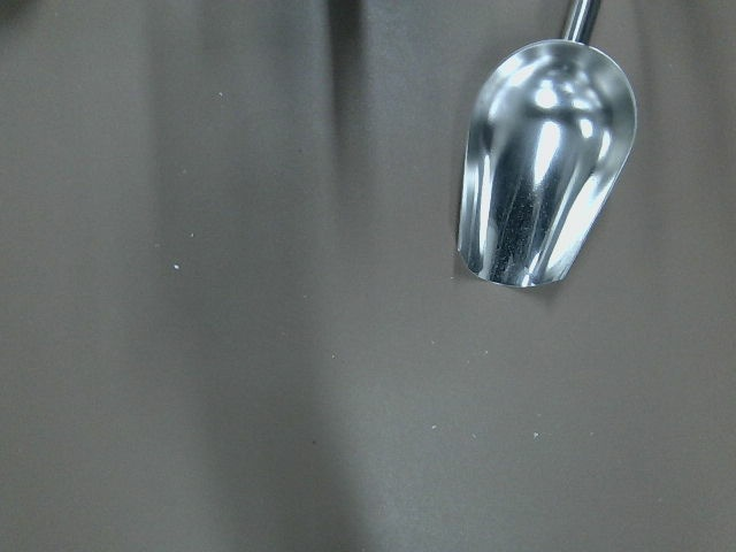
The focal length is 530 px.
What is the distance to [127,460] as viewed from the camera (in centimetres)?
34.9

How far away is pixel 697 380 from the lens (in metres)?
0.35

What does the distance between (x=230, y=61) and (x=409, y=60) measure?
0.389 ft

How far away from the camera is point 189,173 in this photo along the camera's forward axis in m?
0.35

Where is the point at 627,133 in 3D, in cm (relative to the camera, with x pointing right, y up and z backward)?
(15.3, 8.3, -31.6)

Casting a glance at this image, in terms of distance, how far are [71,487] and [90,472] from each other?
0.02 m

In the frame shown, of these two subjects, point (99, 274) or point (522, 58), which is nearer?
point (522, 58)

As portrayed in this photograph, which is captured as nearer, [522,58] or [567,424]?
[522,58]

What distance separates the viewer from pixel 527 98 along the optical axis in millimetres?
318

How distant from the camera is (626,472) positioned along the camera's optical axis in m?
0.35

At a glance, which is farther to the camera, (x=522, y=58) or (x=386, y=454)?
(x=386, y=454)

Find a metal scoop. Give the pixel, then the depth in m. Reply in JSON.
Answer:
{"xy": [547, 161], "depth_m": 0.321}

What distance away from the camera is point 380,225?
0.35 m

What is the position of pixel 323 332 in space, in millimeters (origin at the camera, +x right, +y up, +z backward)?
(-30, -39, -349)

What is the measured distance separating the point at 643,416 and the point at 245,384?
261 millimetres

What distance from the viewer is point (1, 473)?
34.9 cm

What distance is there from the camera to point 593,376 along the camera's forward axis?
0.35m

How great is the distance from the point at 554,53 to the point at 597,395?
215 millimetres
